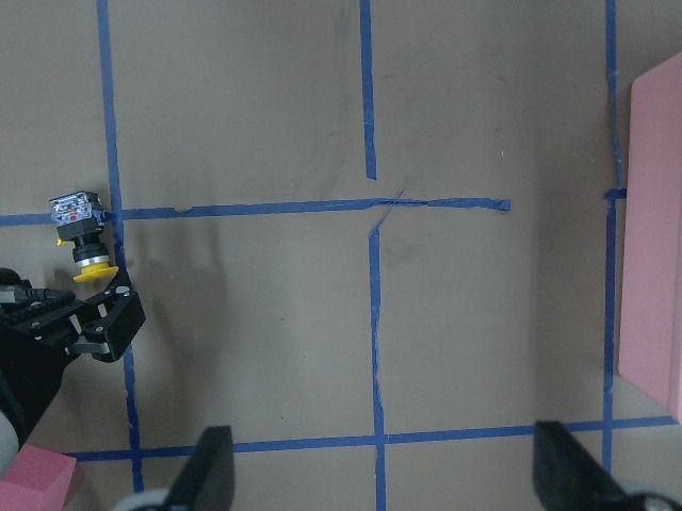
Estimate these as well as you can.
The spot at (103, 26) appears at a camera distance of 45.2 cm.
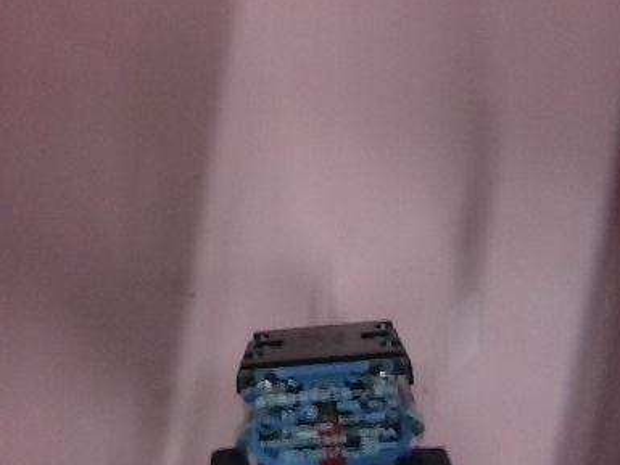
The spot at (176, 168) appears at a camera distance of 19.6 cm.
